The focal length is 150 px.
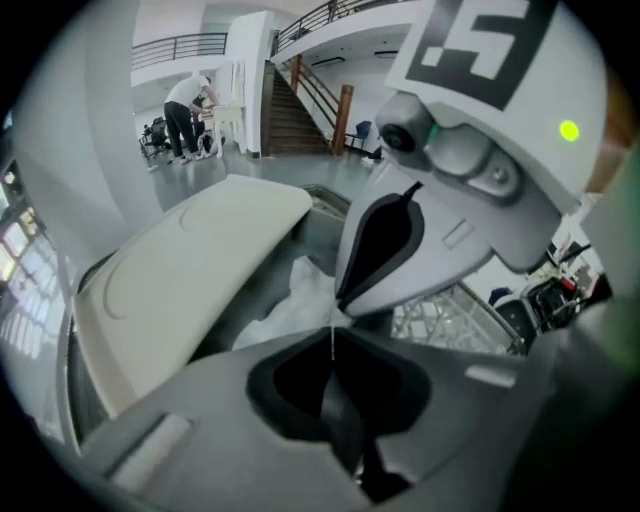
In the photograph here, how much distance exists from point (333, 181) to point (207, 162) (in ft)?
6.16

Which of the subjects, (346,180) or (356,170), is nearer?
(346,180)

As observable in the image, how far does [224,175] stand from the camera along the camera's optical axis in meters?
1.38

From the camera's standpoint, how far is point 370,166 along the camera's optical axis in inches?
102.73

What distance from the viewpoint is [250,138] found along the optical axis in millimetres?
1713

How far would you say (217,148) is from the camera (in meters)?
1.90

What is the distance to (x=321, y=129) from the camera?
2851 mm

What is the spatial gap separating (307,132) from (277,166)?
4.870 ft

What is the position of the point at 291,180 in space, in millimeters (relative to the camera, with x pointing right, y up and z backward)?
(-354, 784, -1488)

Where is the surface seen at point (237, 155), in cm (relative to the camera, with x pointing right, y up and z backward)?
(-136.9, 155.1, -192.0)

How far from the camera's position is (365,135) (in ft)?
9.99

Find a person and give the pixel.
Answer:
[184, 109]

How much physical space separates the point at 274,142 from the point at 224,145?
4.765ft

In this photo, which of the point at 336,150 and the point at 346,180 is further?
the point at 336,150

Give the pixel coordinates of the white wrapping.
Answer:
(291, 299)

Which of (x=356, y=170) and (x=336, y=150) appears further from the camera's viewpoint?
(x=336, y=150)

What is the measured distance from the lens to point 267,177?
1454mm

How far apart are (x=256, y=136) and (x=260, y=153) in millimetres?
251

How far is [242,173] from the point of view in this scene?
4.783 feet
